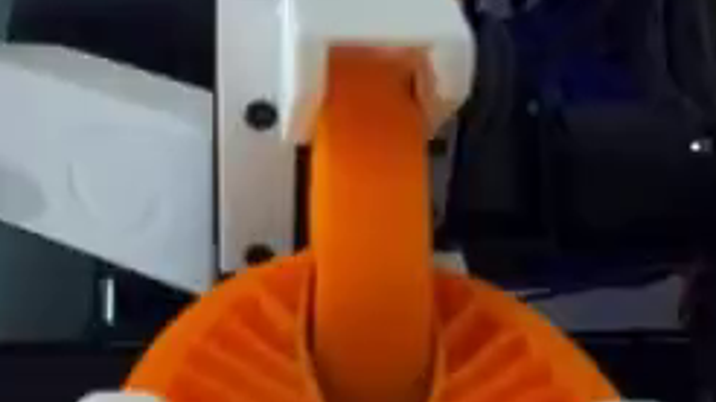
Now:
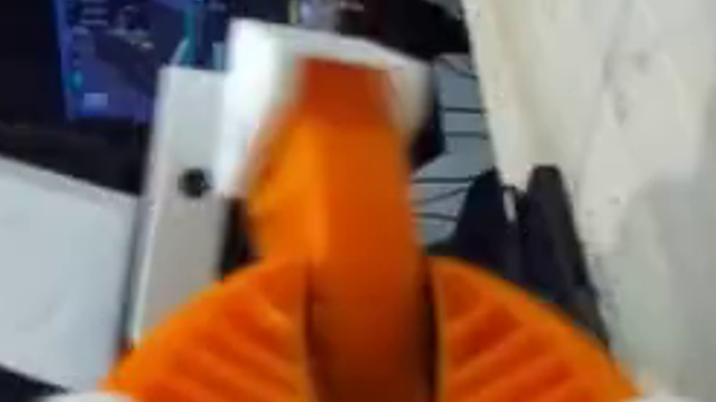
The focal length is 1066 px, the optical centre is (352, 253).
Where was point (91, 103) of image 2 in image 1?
out of view
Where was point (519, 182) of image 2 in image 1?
out of view
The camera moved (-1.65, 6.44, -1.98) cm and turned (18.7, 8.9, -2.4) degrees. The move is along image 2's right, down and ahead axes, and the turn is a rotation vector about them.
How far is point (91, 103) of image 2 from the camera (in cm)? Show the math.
Same point in image 1: out of view, so can't triangulate
Estimated depth ≈ 202.9 cm
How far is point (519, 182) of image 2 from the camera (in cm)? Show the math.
Same point in image 1: out of view, so can't triangulate
Estimated depth ≈ 54.3 cm
